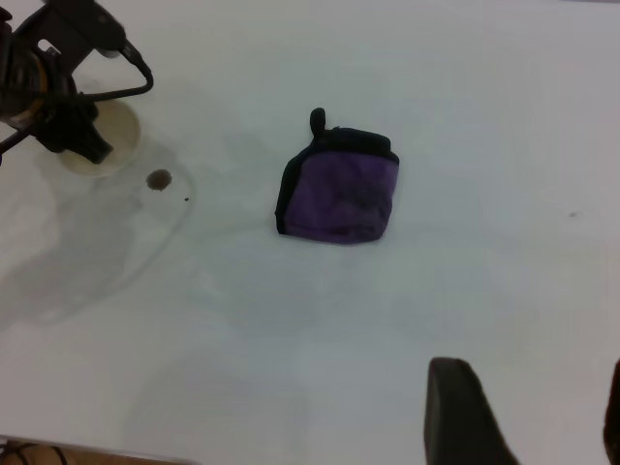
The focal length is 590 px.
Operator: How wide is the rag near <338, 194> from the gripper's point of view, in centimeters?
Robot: 10.8 centimeters
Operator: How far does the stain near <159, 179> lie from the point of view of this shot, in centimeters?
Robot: 59.3 centimeters
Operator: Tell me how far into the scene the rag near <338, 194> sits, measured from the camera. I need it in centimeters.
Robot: 55.0 centimeters
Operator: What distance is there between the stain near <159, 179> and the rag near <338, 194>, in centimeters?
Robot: 18.3 centimeters
